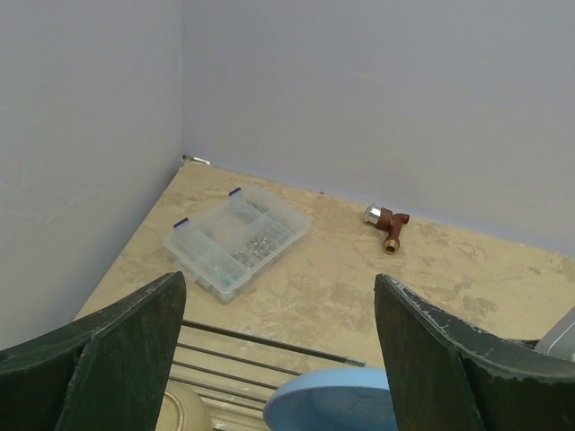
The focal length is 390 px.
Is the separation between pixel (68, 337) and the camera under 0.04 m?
no
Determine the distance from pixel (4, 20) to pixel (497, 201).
Around 0.764 m.
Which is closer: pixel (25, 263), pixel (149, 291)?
Pixel (149, 291) is closer to the camera.
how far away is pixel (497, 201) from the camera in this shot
0.726 m or so.
